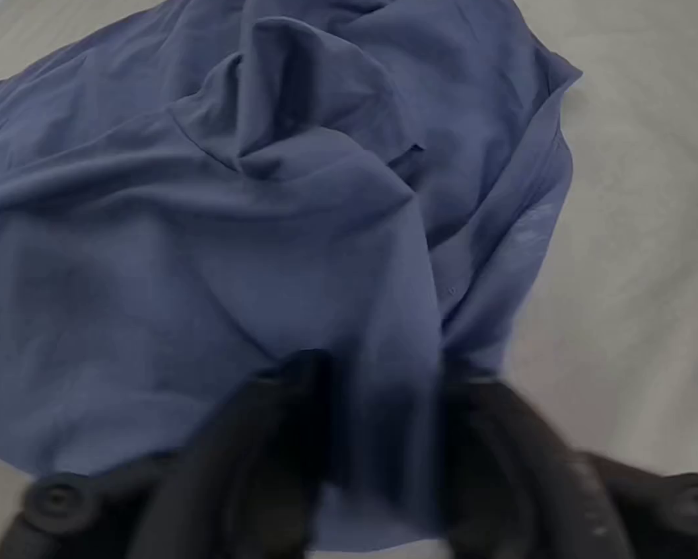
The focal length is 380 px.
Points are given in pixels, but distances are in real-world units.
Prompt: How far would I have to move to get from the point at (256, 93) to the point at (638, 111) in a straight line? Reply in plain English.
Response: roughly 19.3 cm

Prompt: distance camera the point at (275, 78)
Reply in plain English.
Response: 13.9 cm from the camera.

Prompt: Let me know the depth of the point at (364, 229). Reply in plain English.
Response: Roughly 12.2 cm.

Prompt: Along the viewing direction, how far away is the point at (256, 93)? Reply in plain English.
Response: Looks like 13.5 cm.

